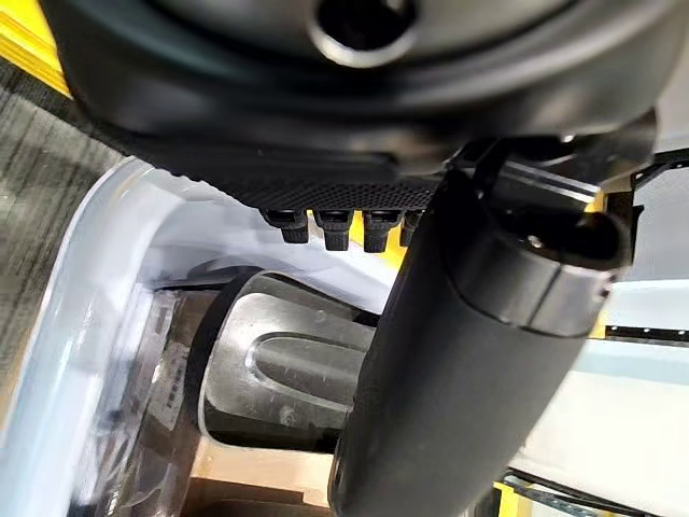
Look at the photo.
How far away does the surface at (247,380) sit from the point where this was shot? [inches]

10.0 in

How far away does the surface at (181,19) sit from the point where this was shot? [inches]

1.6 in

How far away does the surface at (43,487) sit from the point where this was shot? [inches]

5.1 in

